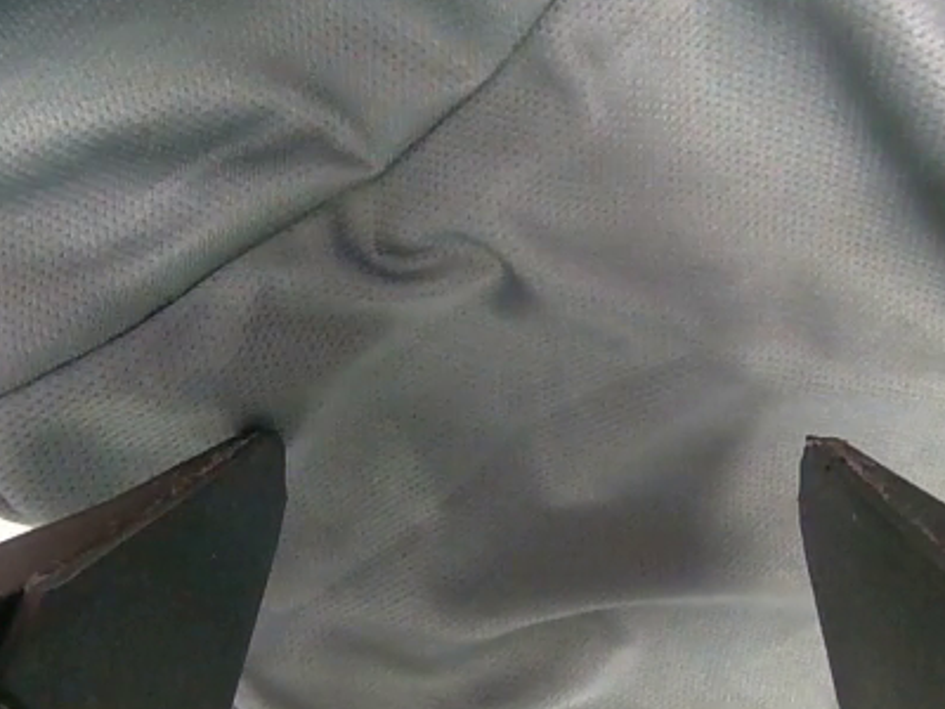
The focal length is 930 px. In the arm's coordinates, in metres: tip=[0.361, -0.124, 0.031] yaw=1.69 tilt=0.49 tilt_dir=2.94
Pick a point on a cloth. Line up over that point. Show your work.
Cloth: at (544, 142)
Where the gripper would land: (525, 406)
Error right in the picture ≈ 0.003 m
Error up in the picture ≈ 0.046 m
Picture right, in the arm's axes = (cos(yaw), sin(yaw)) = (cos(1.69), sin(1.69)) = (-0.119, 0.993)
Picture up, in the arm's axes = (-sin(yaw), cos(yaw)) = (-0.993, -0.119)
Move = error right × picture right + error up × picture up = 0.003 × (-0.119, 0.993) + 0.046 × (-0.993, -0.119) = (-0.046, -0.002) m
Target = tip + move = (0.361, -0.124) + (-0.046, -0.002) = (0.315, -0.126) m
Length of the move = √((-0.046)² + (-0.002)²) = 0.046 m
Already lined up (within 0.02 m)? 0.046 ≥ 0.02, so no
